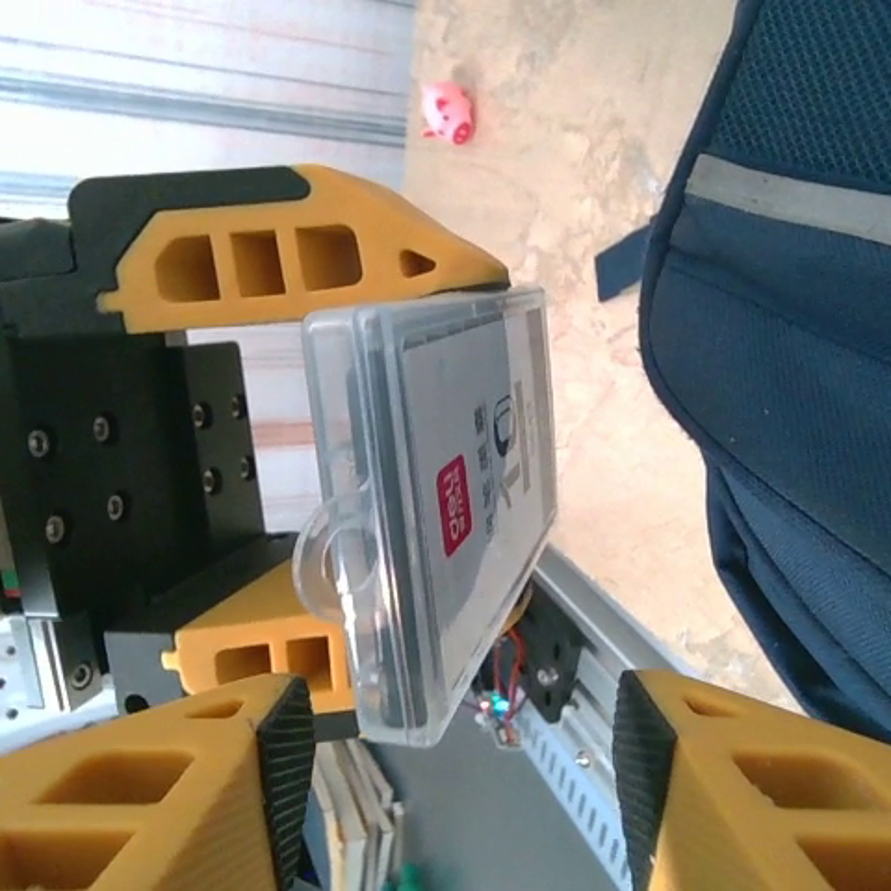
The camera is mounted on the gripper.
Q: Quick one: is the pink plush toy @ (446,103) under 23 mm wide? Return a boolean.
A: false
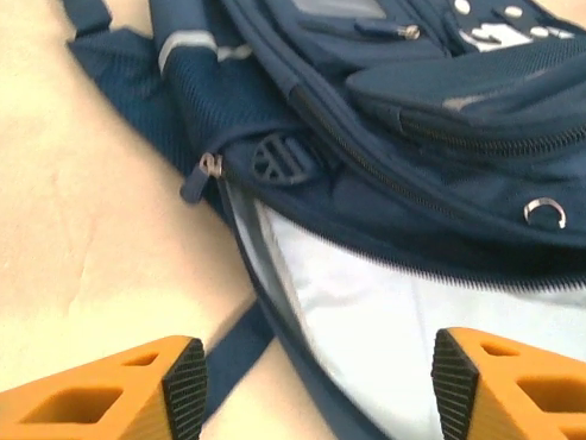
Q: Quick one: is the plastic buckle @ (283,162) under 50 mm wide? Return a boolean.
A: true
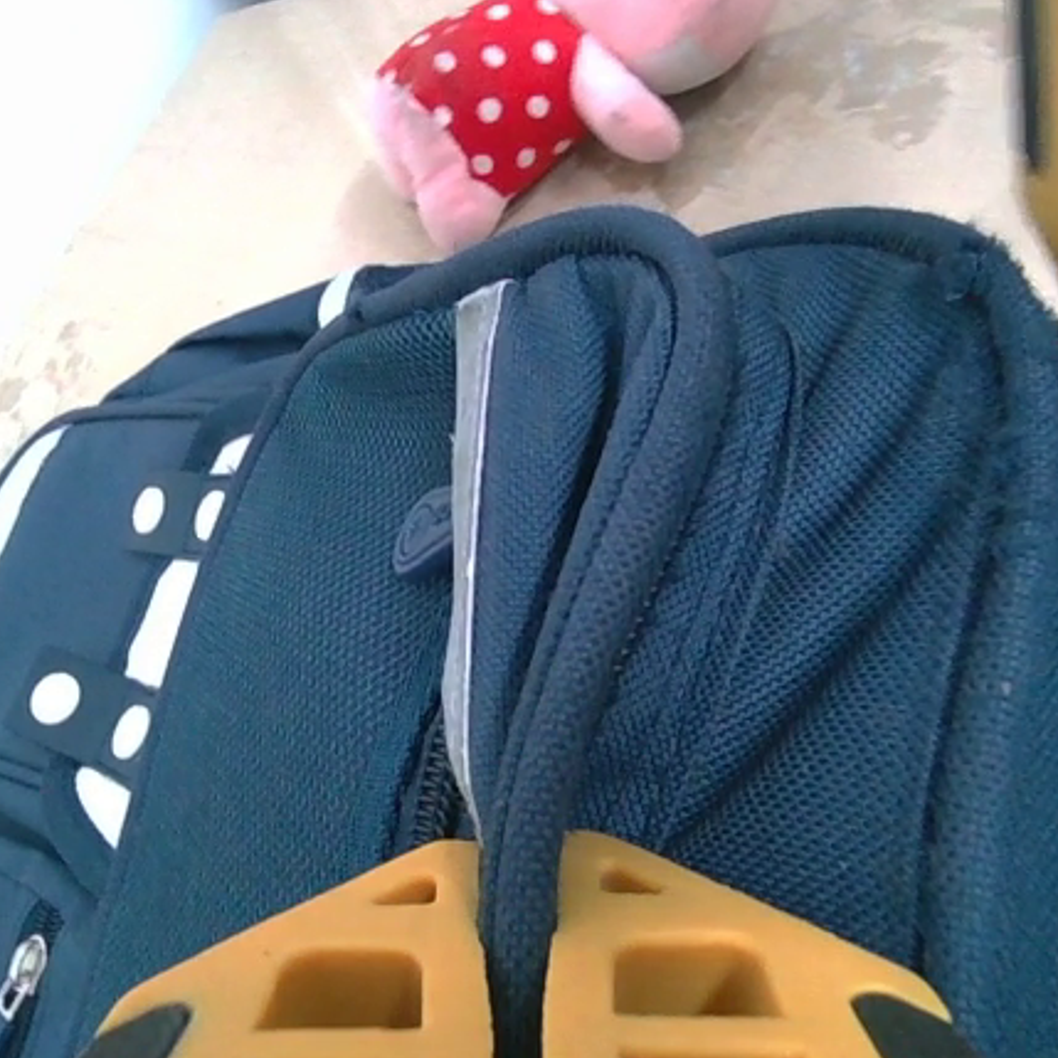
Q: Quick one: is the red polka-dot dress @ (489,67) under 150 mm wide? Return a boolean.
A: true
